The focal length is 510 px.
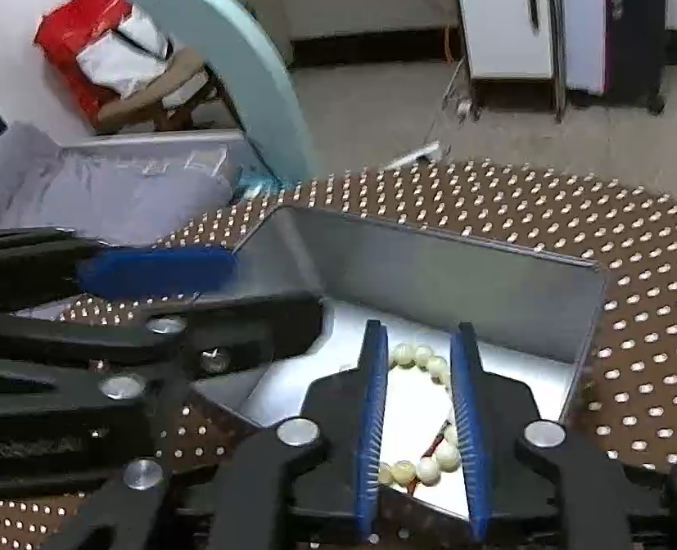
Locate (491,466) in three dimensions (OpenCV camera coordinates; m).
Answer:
(0.025, 0.033, 0.079)

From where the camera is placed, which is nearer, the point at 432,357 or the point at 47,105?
the point at 432,357

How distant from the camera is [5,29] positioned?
121.1 centimetres

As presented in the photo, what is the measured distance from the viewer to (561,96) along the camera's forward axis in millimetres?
1415

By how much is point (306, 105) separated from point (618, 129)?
1208 millimetres

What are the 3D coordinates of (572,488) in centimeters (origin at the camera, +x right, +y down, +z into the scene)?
(3.5, 3.5, 6.8)

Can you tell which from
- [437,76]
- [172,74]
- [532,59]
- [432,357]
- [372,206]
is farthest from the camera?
[437,76]

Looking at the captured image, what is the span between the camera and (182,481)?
7.7cm

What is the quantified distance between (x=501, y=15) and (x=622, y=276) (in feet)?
4.298

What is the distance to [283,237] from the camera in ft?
0.758

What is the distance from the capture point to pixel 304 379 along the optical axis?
9.15 inches

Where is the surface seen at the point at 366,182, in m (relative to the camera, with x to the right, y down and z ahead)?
(0.018, -0.059, 0.323)

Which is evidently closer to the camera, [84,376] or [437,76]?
[84,376]

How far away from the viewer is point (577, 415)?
18.0cm

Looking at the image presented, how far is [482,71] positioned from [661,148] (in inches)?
23.61

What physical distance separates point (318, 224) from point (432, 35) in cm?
202.1

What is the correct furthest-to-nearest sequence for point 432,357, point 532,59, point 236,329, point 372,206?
point 532,59 > point 372,206 > point 432,357 > point 236,329

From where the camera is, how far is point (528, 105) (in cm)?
154.3

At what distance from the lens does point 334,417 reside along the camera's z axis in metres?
0.092

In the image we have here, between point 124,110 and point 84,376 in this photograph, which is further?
point 124,110

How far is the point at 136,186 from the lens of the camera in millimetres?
786

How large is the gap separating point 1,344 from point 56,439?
0.91 inches

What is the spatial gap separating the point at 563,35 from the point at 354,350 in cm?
144.4
